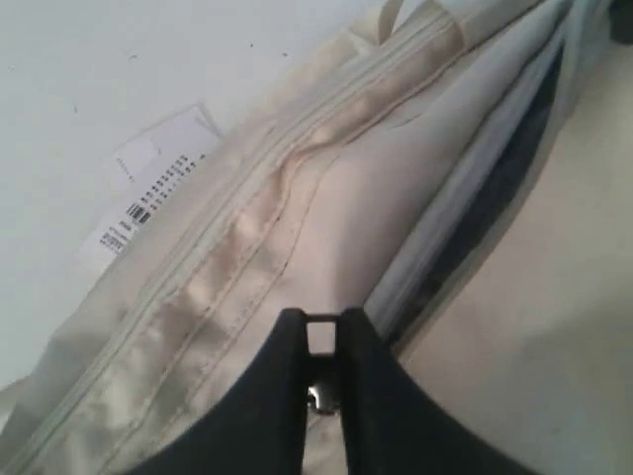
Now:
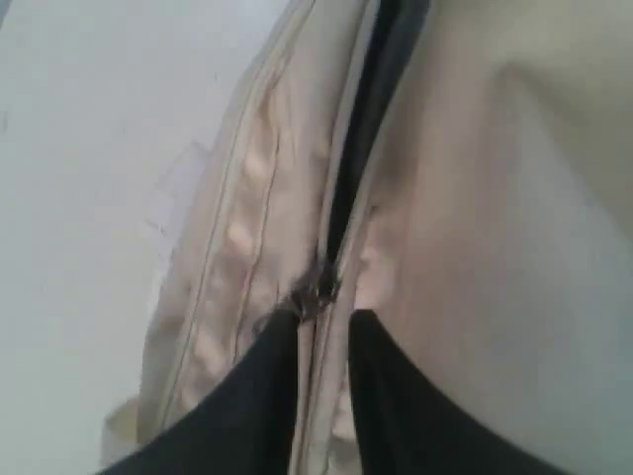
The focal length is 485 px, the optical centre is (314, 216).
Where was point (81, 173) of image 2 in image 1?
[70, 94]
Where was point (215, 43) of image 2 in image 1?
[268, 15]
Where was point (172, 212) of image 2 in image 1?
[149, 182]
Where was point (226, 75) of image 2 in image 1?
[265, 56]
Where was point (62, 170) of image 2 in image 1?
[51, 81]
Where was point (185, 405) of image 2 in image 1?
[61, 471]
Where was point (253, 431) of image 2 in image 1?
on the gripper
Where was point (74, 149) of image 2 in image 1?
[73, 64]
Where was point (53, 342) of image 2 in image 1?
out of view
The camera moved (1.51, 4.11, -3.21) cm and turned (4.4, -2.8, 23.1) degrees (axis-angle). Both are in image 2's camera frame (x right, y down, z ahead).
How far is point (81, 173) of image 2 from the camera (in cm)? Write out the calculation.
Match in image 1: (70, 94)
Lens distortion: small
Without the rotation = (70, 94) rotated by (-4.4, 2.8, -23.1) degrees = (80, 231)
Parallax in y = 231 - 173 = 58 px
Pixels from centre = 231 - 216 = 15 px
Depth = (focal length · move down - pixels from centre · move ahead) / parallax = (485 · 4.11 - 15 · (-3.21)) / 58 = (1993.35 - (-48.15)) / 58 = 2041.5 / 58 = 35.2 cm
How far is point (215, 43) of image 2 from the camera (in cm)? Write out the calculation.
Match in image 1: (268, 15)
Lens distortion: small
Without the rotation = (268, 15) rotated by (-4.4, 2.8, -23.1) degrees = (227, 86)
Parallax in y = 86 - 43 = 43 px
Pixels from centre = 86 - 216 = -130 px
Depth = (focal length · move down - pixels from centre · move ahead) / parallax = (485 · 4.11 - (-130) · (-3.21)) / 43 = (1993.35 - 417.3) / 43 = 1576.05 / 43 = 36.7 cm
